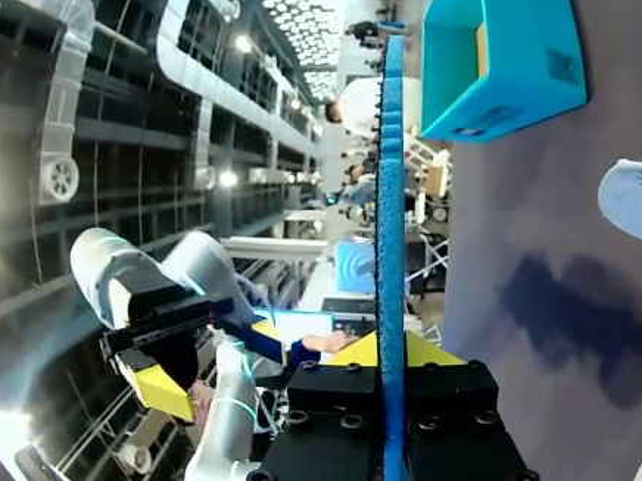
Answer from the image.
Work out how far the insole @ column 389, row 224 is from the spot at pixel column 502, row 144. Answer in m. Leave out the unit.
0.538

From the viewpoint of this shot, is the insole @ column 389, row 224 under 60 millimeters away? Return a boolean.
false

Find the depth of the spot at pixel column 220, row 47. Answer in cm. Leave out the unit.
590.6

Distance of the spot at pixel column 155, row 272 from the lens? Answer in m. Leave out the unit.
0.293

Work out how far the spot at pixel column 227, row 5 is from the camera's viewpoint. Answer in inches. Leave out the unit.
215.8

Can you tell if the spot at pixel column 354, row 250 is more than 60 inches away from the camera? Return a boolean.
true

